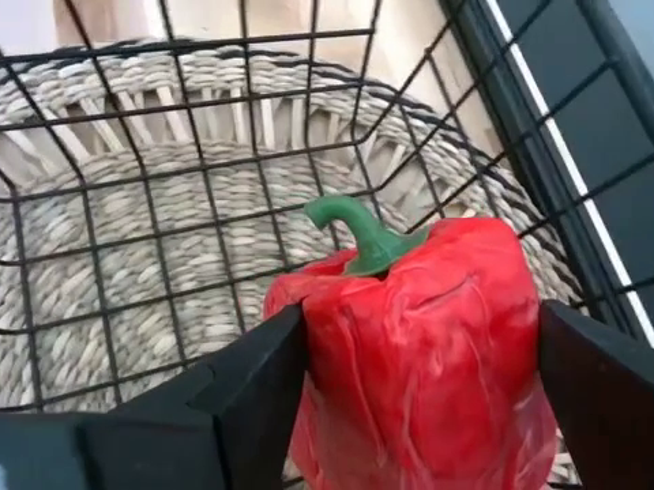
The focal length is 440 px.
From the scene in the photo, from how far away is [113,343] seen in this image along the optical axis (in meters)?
0.186

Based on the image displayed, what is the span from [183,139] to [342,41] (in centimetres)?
11.6

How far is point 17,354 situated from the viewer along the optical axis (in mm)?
182

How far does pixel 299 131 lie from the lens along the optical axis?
238 millimetres

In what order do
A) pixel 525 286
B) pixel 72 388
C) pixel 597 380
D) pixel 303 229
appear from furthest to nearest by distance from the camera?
pixel 303 229 → pixel 72 388 → pixel 525 286 → pixel 597 380

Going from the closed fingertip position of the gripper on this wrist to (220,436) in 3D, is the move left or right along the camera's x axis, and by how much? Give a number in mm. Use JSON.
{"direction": "left", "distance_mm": 37}

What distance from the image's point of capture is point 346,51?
0.879ft

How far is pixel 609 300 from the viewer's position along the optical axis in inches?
8.05

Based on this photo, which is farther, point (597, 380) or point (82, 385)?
point (82, 385)

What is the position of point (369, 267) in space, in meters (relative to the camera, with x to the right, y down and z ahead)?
(0.010, 0.005, 0.102)

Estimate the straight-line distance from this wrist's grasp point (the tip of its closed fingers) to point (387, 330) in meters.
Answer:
0.026

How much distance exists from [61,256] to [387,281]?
0.534ft

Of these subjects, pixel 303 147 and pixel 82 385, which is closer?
pixel 82 385

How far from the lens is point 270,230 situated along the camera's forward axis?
21.4 cm

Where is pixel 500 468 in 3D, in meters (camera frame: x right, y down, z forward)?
(0.037, 0.048, 0.091)

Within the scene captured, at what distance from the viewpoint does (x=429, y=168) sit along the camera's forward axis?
23.4cm

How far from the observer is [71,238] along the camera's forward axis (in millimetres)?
202

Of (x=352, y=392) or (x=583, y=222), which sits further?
(x=583, y=222)

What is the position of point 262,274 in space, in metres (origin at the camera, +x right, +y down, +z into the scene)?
(-0.028, 0.013, 0.203)

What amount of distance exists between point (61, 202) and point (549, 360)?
8.13 inches

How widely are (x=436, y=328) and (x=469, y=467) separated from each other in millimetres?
31

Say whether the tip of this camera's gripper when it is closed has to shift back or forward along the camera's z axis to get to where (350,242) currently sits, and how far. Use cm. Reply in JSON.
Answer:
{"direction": "forward", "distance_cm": 10.7}

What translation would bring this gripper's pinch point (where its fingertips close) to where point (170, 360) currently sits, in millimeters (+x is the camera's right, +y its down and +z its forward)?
(-85, 28, 80)

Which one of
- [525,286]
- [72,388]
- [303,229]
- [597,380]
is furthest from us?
[303,229]

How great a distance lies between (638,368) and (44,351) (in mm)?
200

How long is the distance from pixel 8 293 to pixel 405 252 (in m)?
0.172

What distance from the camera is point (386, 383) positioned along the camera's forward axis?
3.30 inches
